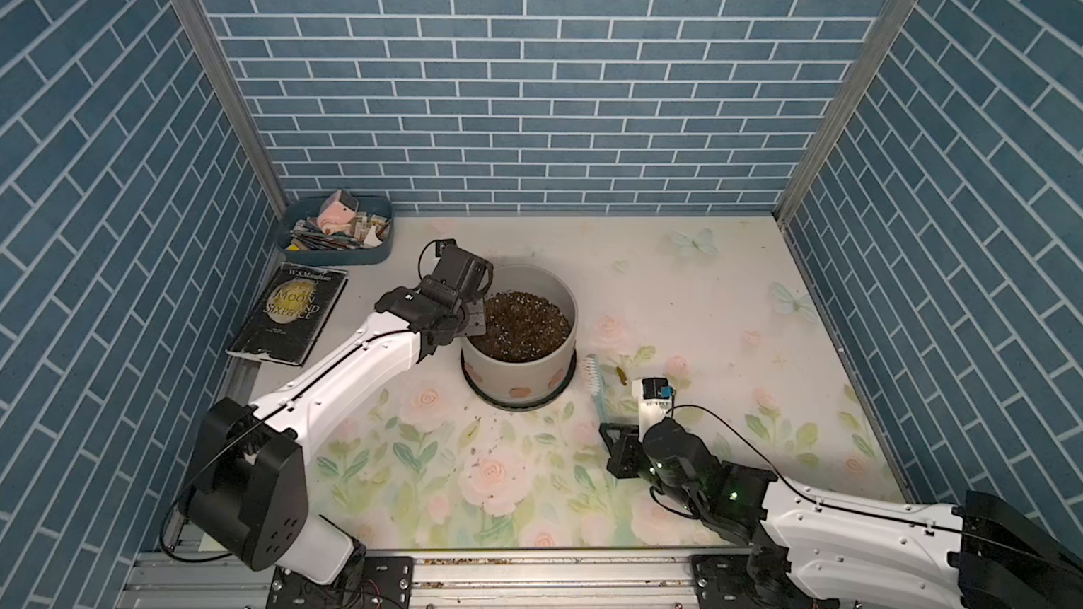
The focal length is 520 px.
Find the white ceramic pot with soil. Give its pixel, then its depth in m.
(528, 351), 0.885 m
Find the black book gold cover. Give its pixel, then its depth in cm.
(286, 322), 101.9 cm
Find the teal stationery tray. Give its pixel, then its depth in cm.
(316, 232), 114.8 cm
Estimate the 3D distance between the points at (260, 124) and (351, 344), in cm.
74.6
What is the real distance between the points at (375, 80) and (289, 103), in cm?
18.7
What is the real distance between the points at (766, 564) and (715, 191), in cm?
80.6
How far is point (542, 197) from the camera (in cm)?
124.4
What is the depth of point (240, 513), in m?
0.439
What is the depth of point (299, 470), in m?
0.436
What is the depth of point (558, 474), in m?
0.858
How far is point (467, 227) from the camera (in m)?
1.216
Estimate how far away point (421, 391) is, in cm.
94.8
